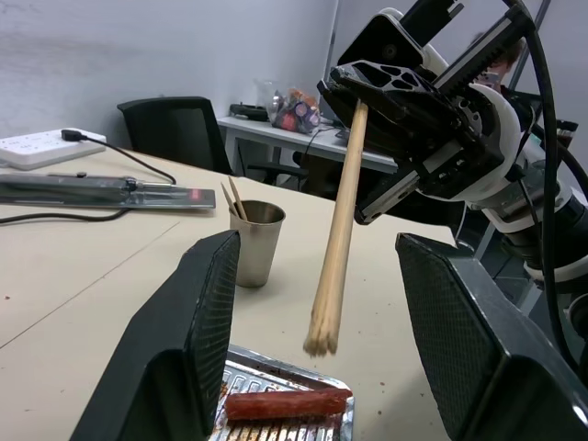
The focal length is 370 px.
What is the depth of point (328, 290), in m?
0.076
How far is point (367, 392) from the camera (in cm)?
30.7
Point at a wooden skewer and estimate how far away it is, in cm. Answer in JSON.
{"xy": [322, 339], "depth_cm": 7.0}
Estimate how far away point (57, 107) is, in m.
0.760
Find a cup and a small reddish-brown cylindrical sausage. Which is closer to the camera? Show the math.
Cup: at (260, 231), depth ≈ 38.4 cm
Small reddish-brown cylindrical sausage: at (327, 401), depth ≈ 26.8 cm
Depths: 26.8 < 38.4
Answer: small reddish-brown cylindrical sausage
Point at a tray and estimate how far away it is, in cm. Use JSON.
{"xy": [250, 372], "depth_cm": 30.0}
